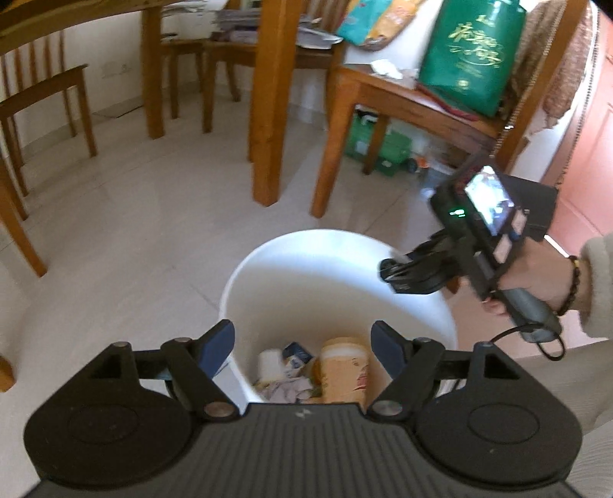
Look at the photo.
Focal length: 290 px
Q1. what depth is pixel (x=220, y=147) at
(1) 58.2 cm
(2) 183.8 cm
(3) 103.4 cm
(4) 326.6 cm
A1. 3

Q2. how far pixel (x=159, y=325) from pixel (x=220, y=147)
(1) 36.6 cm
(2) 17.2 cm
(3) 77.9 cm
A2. 3

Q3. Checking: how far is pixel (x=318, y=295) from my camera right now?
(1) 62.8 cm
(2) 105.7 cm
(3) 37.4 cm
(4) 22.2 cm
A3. 3

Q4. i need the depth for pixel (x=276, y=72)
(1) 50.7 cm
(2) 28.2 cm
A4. 1

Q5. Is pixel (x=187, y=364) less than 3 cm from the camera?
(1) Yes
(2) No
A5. 2

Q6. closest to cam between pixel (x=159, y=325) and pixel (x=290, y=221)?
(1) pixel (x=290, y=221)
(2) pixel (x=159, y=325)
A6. 2

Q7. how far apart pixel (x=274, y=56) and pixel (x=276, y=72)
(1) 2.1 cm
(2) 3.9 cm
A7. 2

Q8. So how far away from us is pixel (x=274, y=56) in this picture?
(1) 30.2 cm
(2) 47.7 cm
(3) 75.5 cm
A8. 2

